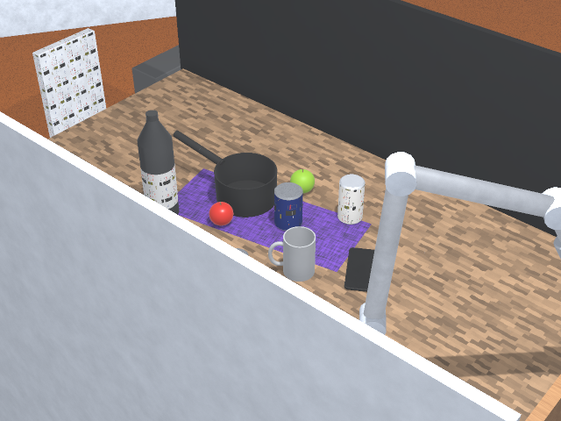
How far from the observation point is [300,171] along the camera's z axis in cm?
229.1

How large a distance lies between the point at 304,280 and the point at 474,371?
18.21 inches

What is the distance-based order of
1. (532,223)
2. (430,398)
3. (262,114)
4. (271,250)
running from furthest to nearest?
(262,114) > (532,223) > (271,250) > (430,398)

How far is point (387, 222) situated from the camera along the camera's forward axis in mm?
1572

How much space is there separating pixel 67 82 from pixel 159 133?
5.446ft

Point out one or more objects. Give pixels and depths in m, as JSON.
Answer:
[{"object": "bottle", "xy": [158, 163], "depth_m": 2.101}, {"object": "pot", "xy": [240, 176], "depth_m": 2.347}]

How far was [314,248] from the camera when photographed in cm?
200.1

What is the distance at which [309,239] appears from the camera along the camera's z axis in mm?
2037

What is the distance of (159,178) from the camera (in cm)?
212.9

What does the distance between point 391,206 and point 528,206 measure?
0.845 feet

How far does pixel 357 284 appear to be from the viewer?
2017 mm

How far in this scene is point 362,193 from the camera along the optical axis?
2155mm

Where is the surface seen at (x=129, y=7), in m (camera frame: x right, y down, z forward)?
(-0.920, -1.235, 5.082)

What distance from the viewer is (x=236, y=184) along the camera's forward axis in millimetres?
2340

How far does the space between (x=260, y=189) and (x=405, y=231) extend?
1.295 feet

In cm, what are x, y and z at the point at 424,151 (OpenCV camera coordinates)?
(40.1, -16.5, 232.4)

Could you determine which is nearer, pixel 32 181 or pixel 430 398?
pixel 430 398

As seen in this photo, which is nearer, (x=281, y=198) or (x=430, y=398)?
(x=430, y=398)
